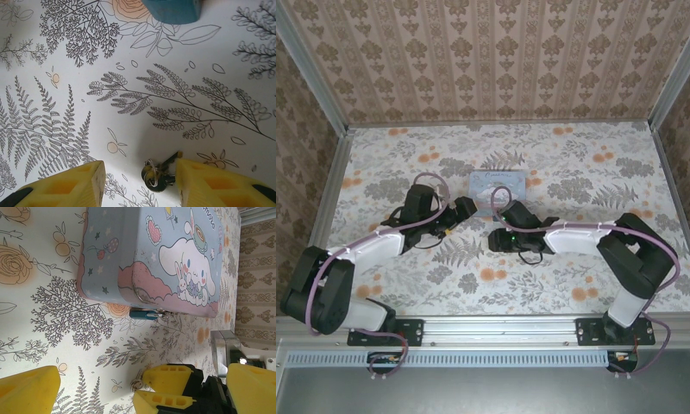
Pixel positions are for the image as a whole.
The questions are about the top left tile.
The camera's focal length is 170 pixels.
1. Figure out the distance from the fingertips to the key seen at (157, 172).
12 mm
